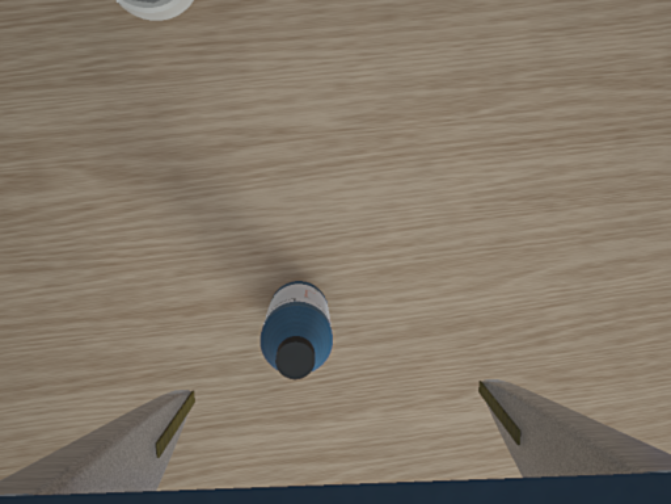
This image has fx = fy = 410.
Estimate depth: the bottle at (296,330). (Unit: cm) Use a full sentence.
In this image, the depth of the bottle at (296,330) is roughly 32.4cm.

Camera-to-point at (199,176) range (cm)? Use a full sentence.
The range from the camera to the point at (199,176) is 40.9cm.

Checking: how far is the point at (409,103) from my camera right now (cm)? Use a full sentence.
The range from the camera to the point at (409,103) is 41.2cm.

